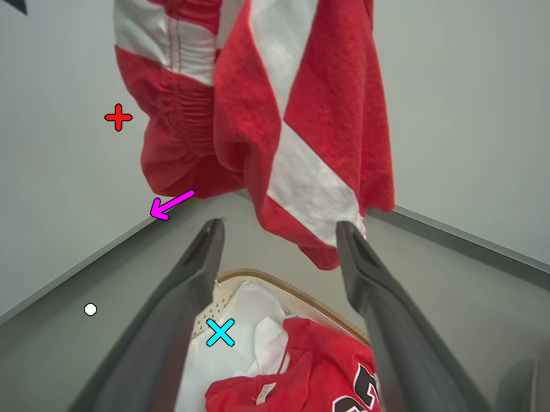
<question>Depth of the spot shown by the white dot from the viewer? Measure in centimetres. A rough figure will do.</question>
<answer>55 centimeters</answer>
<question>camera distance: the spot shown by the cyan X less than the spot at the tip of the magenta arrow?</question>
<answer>yes</answer>
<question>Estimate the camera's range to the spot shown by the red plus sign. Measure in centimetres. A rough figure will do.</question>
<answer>49 centimeters</answer>
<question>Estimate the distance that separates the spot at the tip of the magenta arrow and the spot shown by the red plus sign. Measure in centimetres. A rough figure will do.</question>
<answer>23 centimeters</answer>
